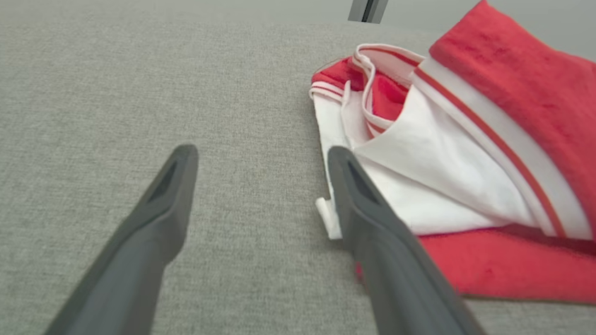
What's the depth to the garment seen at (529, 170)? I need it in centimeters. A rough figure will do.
approximately 16 centimetres
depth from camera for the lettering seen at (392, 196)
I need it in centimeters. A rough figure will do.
can't see any lettering
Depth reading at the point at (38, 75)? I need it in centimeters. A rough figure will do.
approximately 22 centimetres
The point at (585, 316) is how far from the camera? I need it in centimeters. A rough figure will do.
approximately 16 centimetres
